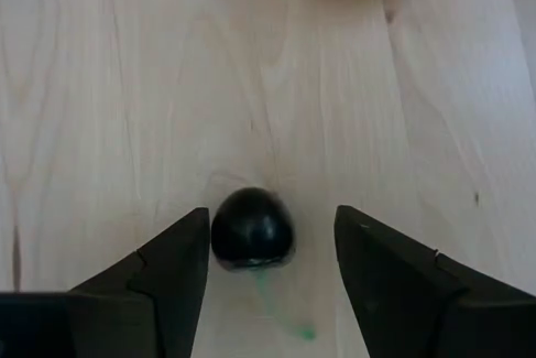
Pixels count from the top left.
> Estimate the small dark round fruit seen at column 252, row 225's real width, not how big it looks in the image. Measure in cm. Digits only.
2.4
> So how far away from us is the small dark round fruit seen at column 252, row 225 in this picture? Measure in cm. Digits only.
10.0
